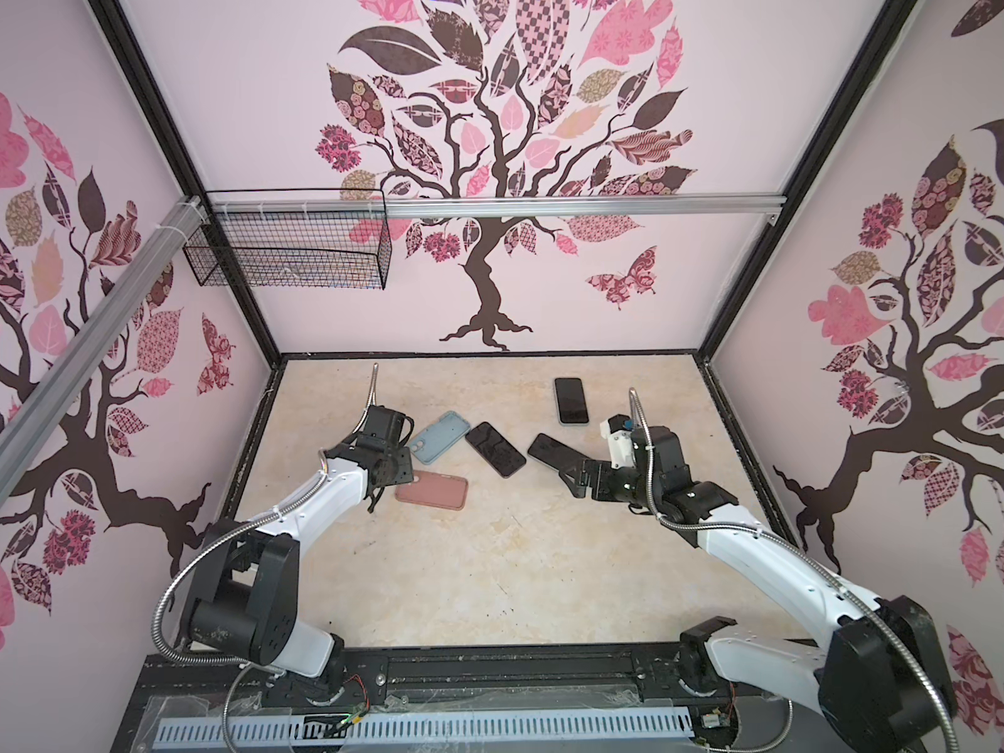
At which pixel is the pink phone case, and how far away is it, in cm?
(571, 406), 114.0 cm
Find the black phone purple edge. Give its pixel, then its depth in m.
(504, 464), 1.001 m
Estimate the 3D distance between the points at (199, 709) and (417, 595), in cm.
37.8
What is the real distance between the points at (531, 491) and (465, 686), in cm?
38.4
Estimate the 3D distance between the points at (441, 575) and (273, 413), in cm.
57.6
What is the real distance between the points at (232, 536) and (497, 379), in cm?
83.0
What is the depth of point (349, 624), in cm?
81.0
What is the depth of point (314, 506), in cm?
53.0
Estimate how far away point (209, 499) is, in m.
0.969
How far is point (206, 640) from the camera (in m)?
0.443
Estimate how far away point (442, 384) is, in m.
1.172
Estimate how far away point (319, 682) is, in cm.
63.6
